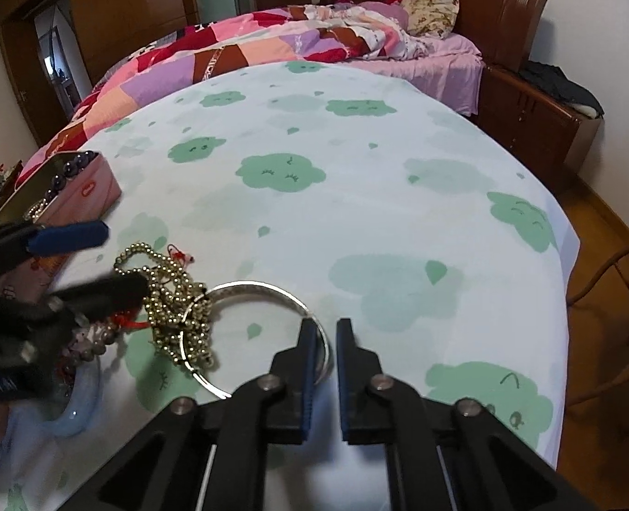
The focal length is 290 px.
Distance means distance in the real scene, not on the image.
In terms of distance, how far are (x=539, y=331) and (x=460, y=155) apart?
5.77 inches

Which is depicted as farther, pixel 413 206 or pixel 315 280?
pixel 413 206

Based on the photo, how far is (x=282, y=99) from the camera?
0.939ft

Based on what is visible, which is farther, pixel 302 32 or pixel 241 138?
pixel 302 32

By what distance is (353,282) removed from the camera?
0.139 m

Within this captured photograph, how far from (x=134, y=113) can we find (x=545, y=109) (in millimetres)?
1326

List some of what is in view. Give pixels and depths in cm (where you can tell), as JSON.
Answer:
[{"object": "bench", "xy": [335, 200], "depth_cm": 17.8}, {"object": "silver bangle", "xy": [261, 288]}]

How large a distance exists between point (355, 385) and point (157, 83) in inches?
37.10

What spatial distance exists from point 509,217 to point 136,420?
23.8 cm

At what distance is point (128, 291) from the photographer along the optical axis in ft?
0.348

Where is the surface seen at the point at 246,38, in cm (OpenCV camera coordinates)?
(-26.3, -81.3, 81.0)

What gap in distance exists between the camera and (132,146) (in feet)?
0.916

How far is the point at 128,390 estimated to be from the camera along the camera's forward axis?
111mm

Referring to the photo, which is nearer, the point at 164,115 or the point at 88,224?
the point at 88,224

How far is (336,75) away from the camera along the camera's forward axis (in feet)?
1.033

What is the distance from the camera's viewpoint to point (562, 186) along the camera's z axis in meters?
0.933

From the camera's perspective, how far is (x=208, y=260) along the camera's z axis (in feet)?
0.525

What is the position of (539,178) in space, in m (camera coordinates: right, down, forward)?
(0.990, -0.343, 0.926)
